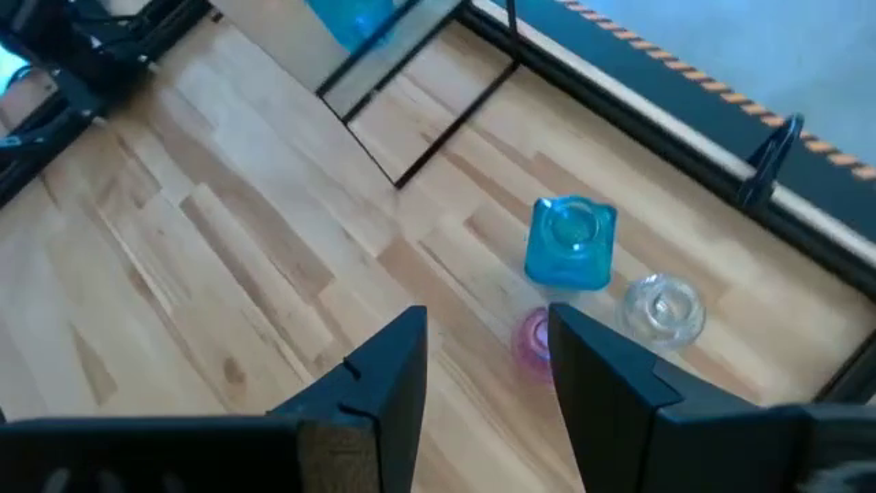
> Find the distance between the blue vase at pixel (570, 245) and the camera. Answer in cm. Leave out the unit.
33.9
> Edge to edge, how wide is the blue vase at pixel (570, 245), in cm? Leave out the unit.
6.3
